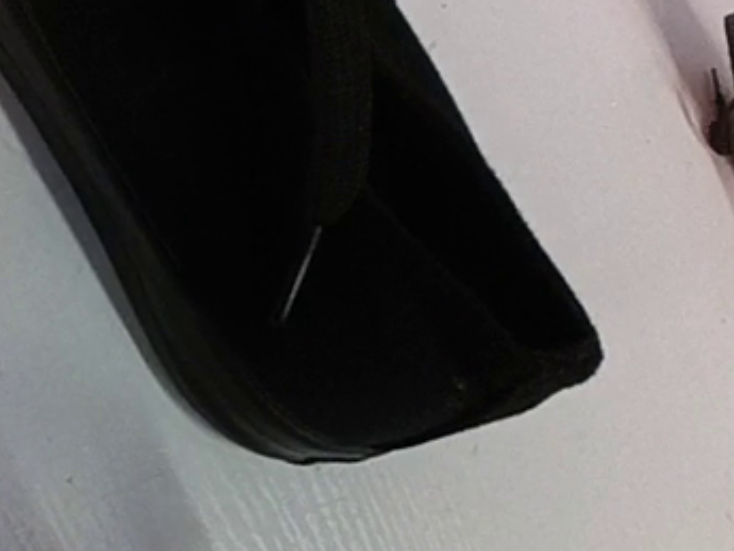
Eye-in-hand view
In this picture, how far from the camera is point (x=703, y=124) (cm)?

Around 36.5 cm

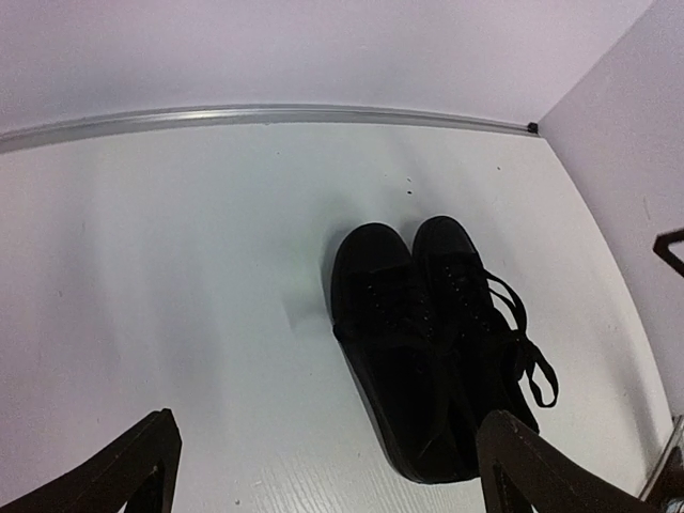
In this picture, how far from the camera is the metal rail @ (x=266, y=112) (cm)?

Around 42.1 cm

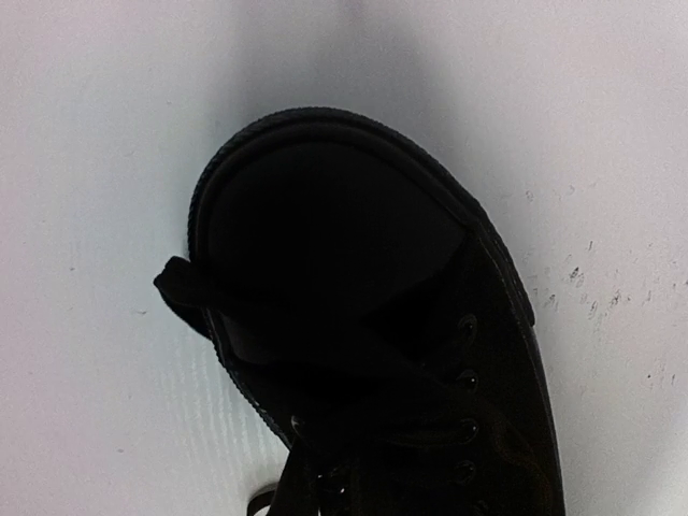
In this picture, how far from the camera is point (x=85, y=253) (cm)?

Around 13.1 cm

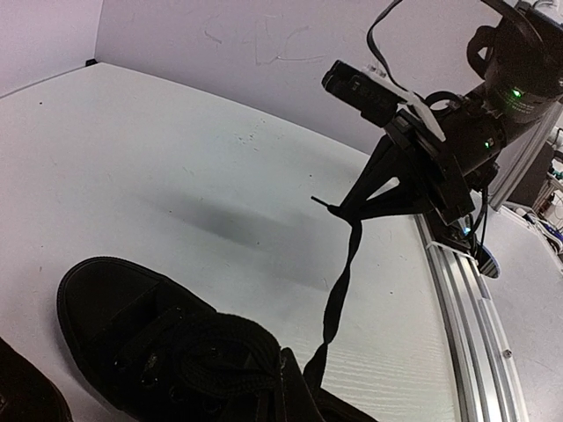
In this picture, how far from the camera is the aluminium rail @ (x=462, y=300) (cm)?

Around 29.6 cm

